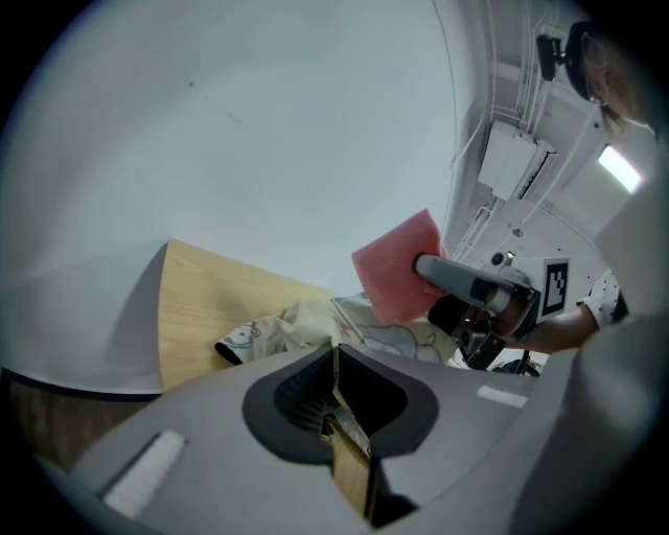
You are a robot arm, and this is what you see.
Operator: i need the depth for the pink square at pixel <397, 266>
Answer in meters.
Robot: 0.162 m
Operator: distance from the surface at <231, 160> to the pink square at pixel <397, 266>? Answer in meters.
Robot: 0.336 m
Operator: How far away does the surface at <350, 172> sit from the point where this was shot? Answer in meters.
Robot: 0.438 m
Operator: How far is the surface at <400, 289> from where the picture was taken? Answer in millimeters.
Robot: 164 mm
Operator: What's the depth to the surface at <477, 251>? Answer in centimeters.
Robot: 292.0 cm
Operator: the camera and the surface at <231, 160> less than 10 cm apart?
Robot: no
